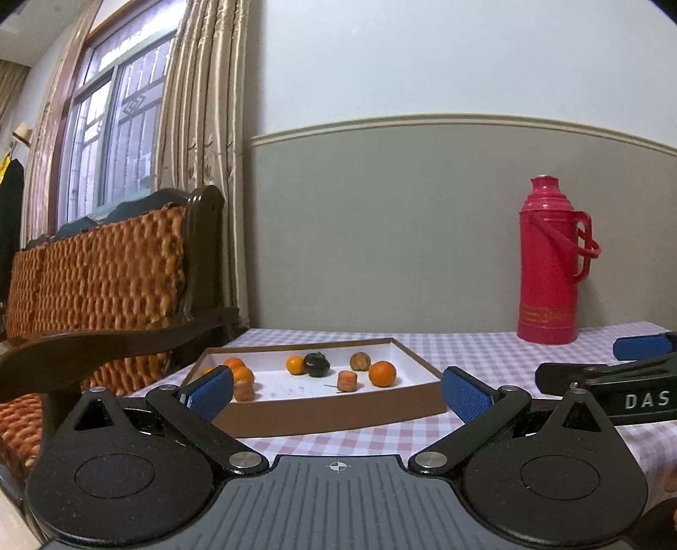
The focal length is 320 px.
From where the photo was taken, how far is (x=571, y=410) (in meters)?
0.072

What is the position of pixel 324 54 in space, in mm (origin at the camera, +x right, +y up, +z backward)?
(-44, 722, -762)

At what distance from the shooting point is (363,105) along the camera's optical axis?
75.6 centimetres

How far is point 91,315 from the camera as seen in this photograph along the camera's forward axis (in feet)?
2.459

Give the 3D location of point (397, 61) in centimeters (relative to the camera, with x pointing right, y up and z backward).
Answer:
(16.9, 65.8, -71.4)

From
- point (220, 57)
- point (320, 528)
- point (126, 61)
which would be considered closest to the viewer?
point (320, 528)

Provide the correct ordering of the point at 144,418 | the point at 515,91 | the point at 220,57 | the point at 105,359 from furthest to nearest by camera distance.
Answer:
the point at 220,57 > the point at 515,91 > the point at 105,359 > the point at 144,418

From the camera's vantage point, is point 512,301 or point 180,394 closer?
point 180,394

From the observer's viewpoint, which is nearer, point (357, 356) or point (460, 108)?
point (357, 356)

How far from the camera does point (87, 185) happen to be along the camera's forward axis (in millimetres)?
1341

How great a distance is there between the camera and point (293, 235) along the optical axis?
82.7cm

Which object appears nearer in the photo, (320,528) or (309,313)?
(320,528)

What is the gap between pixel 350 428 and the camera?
13.08 inches

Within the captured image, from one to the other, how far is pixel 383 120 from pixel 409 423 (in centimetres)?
71.8

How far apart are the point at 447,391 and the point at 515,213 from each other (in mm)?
715

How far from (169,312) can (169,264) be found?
11.9 cm

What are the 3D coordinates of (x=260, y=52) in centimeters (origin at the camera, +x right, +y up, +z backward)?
(-26.0, 80.1, -80.9)

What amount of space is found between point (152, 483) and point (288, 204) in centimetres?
82.8

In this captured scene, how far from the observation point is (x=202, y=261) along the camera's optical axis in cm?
74.3

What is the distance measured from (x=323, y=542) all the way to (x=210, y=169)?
0.931 m

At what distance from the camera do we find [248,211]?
0.853 m

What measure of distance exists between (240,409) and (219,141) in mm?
762

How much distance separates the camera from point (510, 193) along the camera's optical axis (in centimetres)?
67.8
